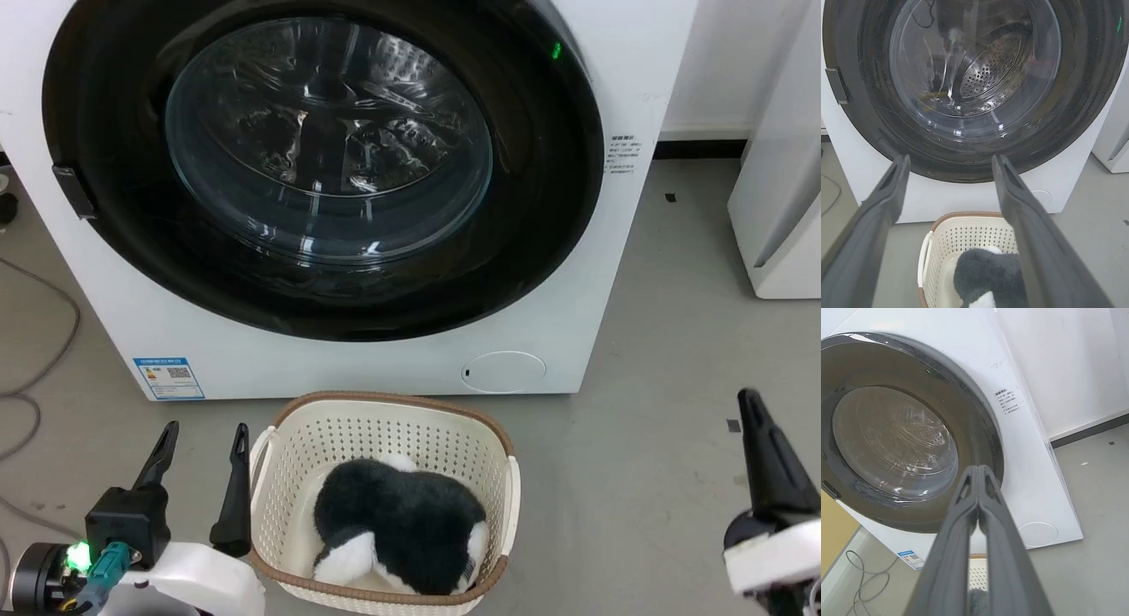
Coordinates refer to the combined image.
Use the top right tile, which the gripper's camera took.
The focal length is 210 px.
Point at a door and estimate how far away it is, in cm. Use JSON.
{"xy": [950, 158], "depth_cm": 45.9}
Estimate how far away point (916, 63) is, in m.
0.398
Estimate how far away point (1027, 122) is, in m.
0.429
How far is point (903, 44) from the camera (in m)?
0.368
